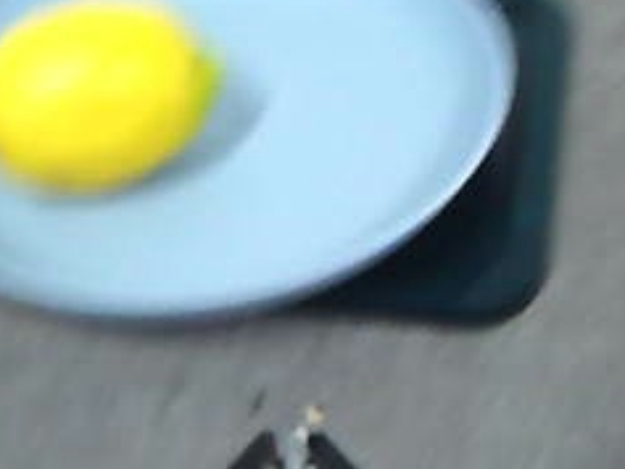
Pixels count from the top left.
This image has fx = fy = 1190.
**Is the breadth of the lemon smaller than 20 centimetres? Write 1 for yes and 0 for no.**
1

**Of the lemon and the plate, which is a longer way from the camera?**
The plate

